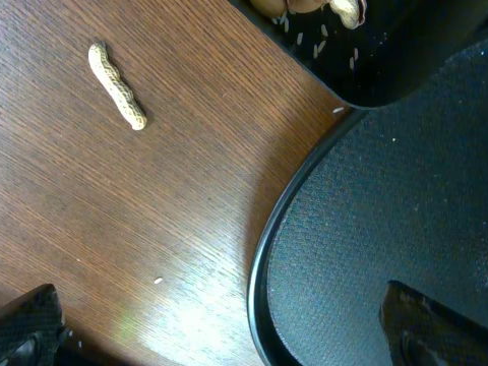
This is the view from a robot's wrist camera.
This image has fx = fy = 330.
How far forward along the gripper's axis does the large round black tray at (426, 203) sit relative to the gripper's fingertips (meters)? Tell me briefly. -> 0.116 m from the fingertips.
Give the lateral move that would center the gripper on the large round black tray at (426, 203). Answer in meters. Tell me briefly. -> It comes to 0.133 m right.
